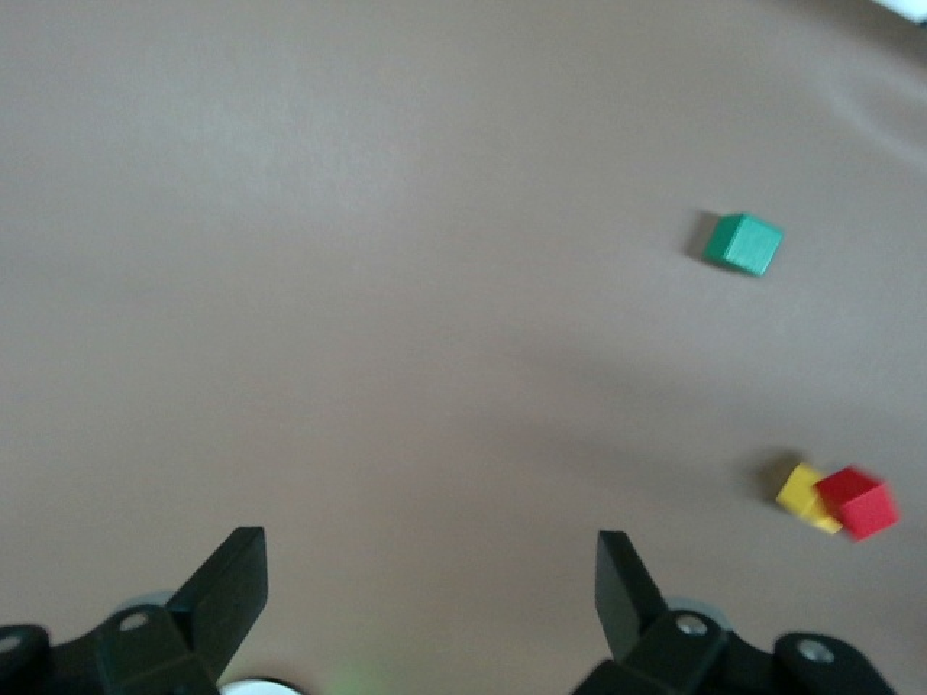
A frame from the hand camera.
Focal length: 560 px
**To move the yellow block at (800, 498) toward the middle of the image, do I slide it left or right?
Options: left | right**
left

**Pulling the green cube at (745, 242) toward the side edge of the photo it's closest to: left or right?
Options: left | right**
right

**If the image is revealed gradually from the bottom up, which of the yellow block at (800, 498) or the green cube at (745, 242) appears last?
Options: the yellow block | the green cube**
the green cube

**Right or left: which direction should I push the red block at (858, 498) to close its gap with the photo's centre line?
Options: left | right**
left

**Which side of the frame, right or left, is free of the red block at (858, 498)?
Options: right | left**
left

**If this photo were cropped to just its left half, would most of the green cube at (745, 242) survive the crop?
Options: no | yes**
no

